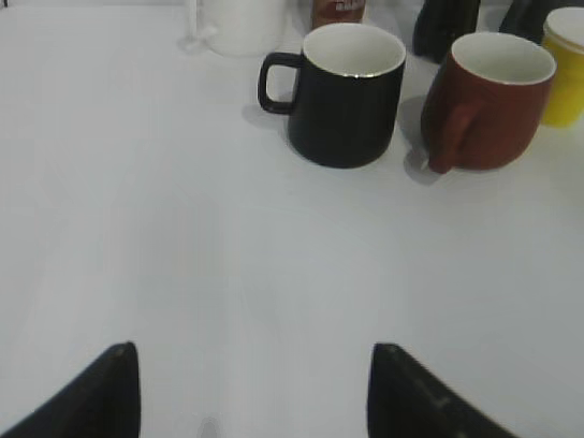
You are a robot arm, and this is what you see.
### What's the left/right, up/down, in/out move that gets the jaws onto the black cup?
The black cup is 7.3 cm to the right, 3.2 cm up and 31.2 cm forward.

